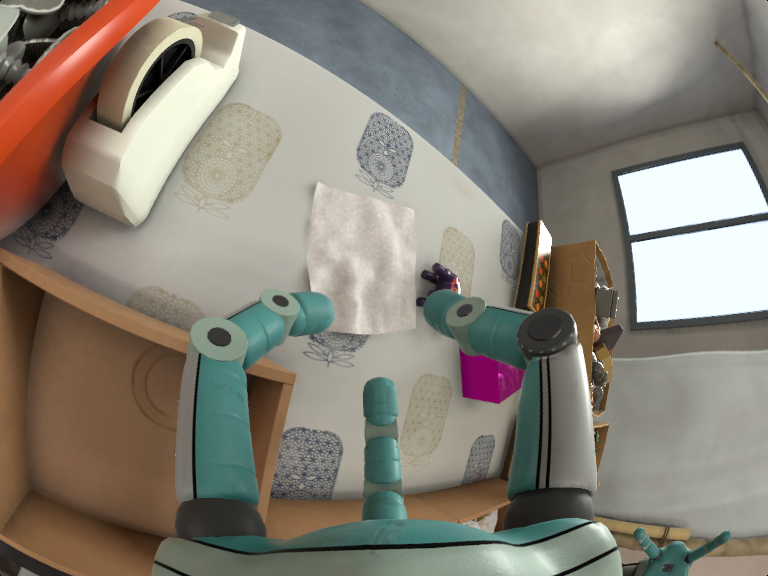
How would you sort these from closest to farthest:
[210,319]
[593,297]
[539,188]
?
[210,319] → [593,297] → [539,188]

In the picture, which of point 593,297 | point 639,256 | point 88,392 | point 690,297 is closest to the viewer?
point 88,392

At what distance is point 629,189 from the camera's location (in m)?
1.672

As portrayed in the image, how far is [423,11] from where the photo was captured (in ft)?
4.470

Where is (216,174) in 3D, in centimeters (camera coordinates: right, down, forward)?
(-14.4, -9.8, 20.6)

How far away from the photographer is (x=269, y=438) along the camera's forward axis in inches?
5.68

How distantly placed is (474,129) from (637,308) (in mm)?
1761

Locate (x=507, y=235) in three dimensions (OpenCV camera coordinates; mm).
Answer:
(221, -94, 478)

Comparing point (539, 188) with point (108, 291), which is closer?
point (108, 291)

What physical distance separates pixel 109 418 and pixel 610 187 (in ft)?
9.524

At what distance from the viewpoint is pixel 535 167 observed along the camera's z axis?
8.410 ft

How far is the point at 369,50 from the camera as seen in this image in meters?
1.333

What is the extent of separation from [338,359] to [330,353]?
0.010 m

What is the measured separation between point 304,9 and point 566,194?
2.542 meters

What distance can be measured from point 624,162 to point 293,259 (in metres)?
2.867

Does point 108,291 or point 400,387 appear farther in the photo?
point 400,387

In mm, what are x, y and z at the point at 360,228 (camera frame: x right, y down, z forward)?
(-24, -61, 291)

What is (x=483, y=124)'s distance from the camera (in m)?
1.988

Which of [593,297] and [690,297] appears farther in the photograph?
[690,297]

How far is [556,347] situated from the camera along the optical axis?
64 millimetres

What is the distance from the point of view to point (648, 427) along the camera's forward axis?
729 millimetres

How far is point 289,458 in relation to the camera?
8.68 inches

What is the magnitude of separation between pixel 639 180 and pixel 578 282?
7.469 ft
